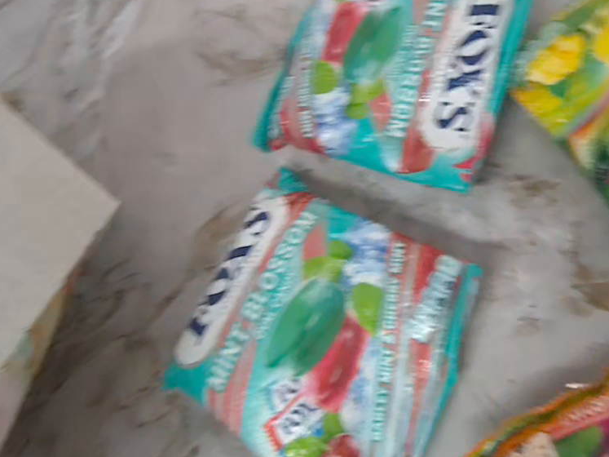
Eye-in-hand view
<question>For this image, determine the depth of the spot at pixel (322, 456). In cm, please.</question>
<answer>26.3 cm.</answer>
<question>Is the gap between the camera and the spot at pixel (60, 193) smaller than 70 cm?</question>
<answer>Yes.</answer>
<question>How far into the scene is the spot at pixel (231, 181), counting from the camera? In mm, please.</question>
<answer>376 mm.</answer>
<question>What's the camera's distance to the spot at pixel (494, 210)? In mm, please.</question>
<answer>282 mm.</answer>
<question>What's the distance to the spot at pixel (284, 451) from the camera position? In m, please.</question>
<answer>0.270 m.</answer>
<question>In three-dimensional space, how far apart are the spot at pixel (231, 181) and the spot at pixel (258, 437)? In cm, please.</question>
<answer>16.1 cm.</answer>
